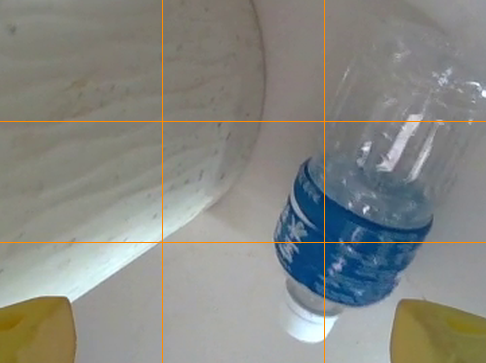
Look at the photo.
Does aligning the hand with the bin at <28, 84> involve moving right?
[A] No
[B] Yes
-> A
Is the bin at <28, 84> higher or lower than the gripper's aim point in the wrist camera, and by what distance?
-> 1.2cm up
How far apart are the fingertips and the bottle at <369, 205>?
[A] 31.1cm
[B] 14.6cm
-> B
